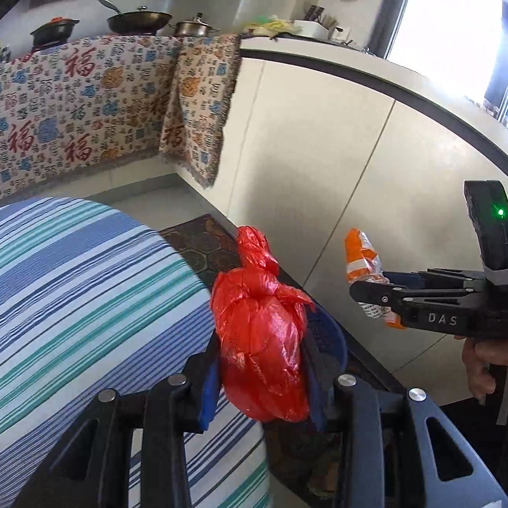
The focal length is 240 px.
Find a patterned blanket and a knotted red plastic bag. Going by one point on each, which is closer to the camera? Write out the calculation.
Patterned blanket: at (86, 104), depth ~ 53.5 cm
Knotted red plastic bag: at (260, 314), depth ~ 10.4 cm
Depths: 10.4 < 53.5
Answer: knotted red plastic bag
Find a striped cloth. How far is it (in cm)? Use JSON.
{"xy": [73, 300], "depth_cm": 19.0}
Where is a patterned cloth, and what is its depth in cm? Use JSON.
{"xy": [203, 85], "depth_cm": 66.0}
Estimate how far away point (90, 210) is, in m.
0.286
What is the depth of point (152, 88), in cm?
67.5
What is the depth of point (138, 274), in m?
0.238
